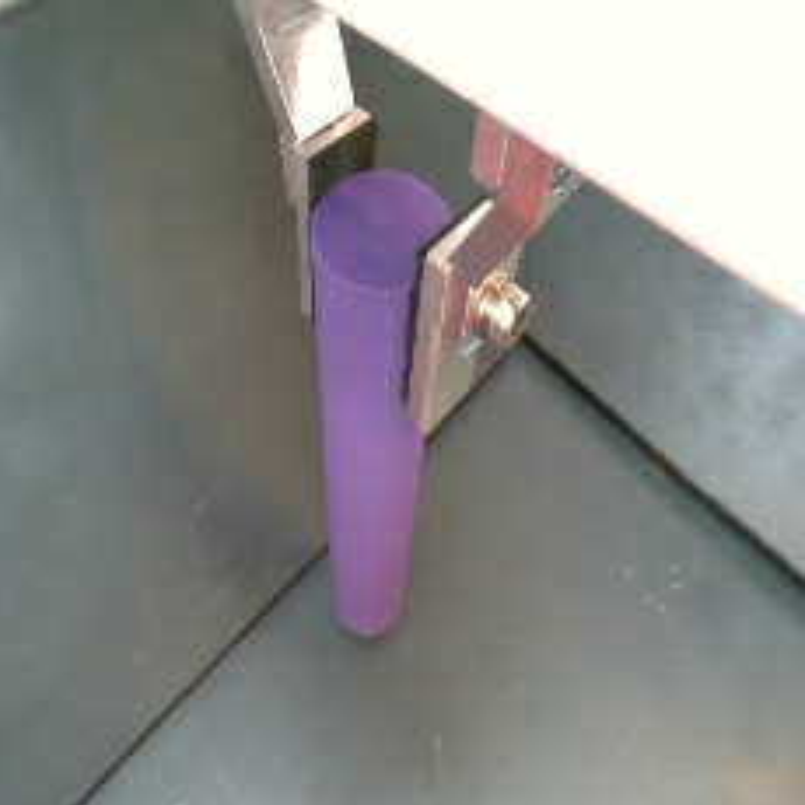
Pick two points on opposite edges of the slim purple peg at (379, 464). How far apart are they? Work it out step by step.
Physical size ≈ 16.0 cm
Opposite edges: (379, 173), (379, 631)
Size in pixels = 631 − 173 = 458 px
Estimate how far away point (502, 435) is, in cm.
31.8
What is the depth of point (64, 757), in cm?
22.3
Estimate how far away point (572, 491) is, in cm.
30.1
